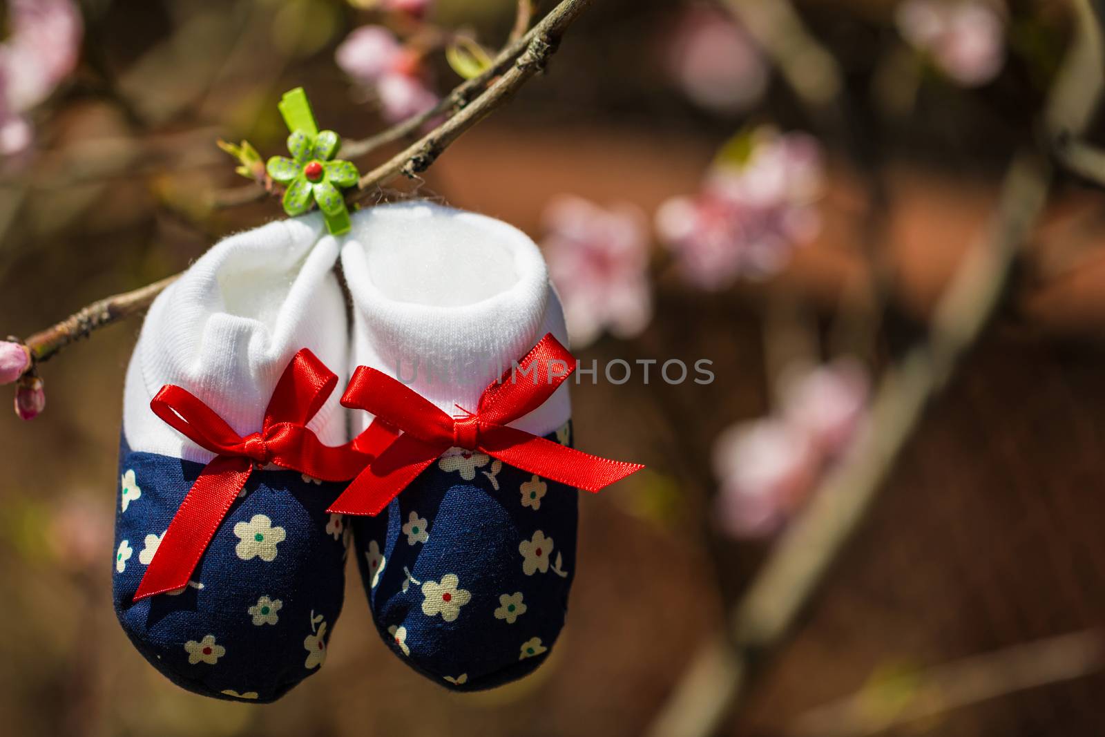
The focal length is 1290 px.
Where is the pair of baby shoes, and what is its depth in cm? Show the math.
Pixel: (309, 454)
Edge pixels: (211, 693), (476, 215)
Span in pixels = √((476 - 211)² + (693 - 215)²) = 547 px
Actual span ≈ 11.9 cm
Distance from the camera = focal length × actual span / span in pixels = 1290 × 11.9 / 547 = 28.1 cm
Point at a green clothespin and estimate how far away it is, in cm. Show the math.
Pixel: (312, 166)
Edge pixels: (289, 90), (334, 234)
Span in pixels = √((334 - 289)² + (234 - 90)²) = 151 px
Actual span ≈ 3.4 cm
Distance from the camera = focal length × actual span / span in pixels = 1290 × 3.4 / 151 = 29.0 cm
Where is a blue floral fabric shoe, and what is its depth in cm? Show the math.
Pixel: (274, 512)
Edge pixels: (218, 697), (254, 230)
Span in pixels = √((254 - 218)² + (697 - 230)²) = 468 px
Actual span ≈ 10.1 cm
Distance from the camera = focal length × actual span / span in pixels = 1290 × 10.1 / 468 = 27.8 cm
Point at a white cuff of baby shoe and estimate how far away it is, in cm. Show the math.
Pixel: (240, 333)
Edge pixels: (127, 443), (337, 242)
Span in pixels = √((337 - 127)² + (443 - 242)²) = 291 px
Actual span ≈ 6.3 cm
Distance from the camera = focal length × actual span / span in pixels = 1290 × 6.3 / 291 = 27.9 cm
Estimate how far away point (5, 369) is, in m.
0.280
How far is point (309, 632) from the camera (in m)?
0.282
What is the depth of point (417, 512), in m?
0.282
